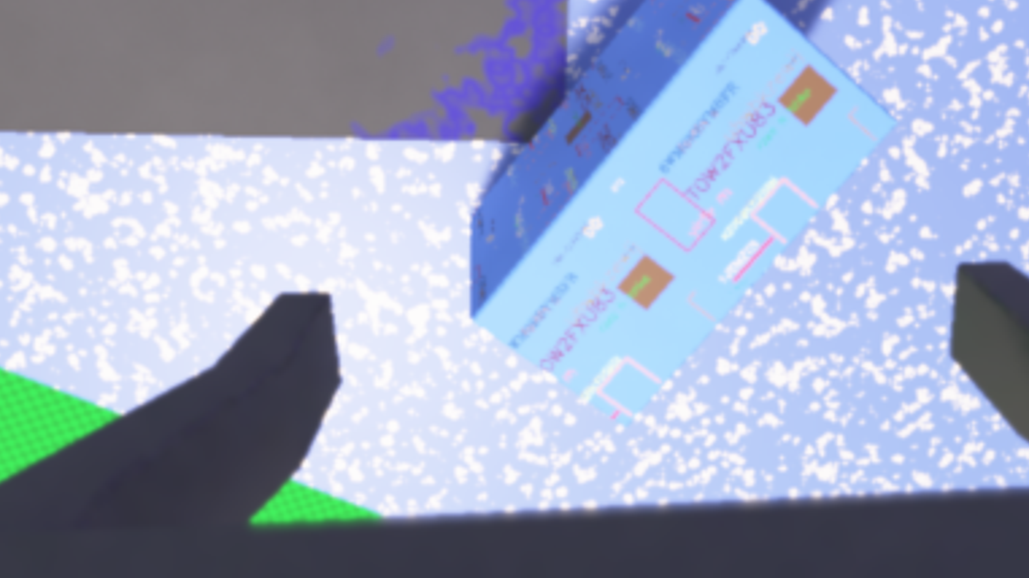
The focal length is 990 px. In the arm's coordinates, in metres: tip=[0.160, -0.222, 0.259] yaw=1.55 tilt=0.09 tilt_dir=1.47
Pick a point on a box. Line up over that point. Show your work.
Box: at (665, 190)
Where the gripper would land: (548, 91)
Gap right in the image ~ 0.024 m
Gap up in the image ~ -0.010 m
Image right, in the arm's axes = (cos(yaw), sin(yaw)) = (cos(1.55), sin(1.55)) = (0.021, 1.000)
Image up, in the arm's axes = (-sin(yaw), cos(yaw)) = (-1.000, 0.021)
Move = gap right * image right + gap up * image up = 0.024 * (0.021, 1.000) + (-0.010) * (-1.000, 0.021) = (0.011, 0.024) m
Target = tip + move = (0.160, -0.222) + (0.011, 0.024) = (0.171, -0.198) m
Length of the move = sqrt(0.011**2 + 0.024**2) = 0.026 m
Lined up before moving (within 0.02 m)? 0.026 >= 0.02, so no
